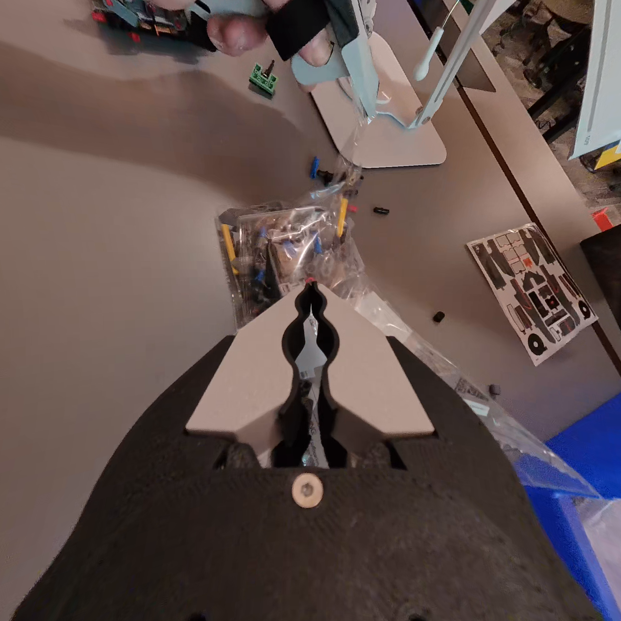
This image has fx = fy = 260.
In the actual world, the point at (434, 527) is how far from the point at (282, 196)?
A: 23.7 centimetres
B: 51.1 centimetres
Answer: A
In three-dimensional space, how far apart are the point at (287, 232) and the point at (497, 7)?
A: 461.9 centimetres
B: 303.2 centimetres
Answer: B
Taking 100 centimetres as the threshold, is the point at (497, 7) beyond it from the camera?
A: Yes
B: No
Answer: A
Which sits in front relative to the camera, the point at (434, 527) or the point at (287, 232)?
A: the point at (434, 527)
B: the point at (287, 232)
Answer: A
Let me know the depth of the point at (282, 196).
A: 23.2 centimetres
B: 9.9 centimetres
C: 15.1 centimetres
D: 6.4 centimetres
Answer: A
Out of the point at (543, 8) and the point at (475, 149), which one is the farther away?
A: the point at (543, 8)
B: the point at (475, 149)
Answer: A
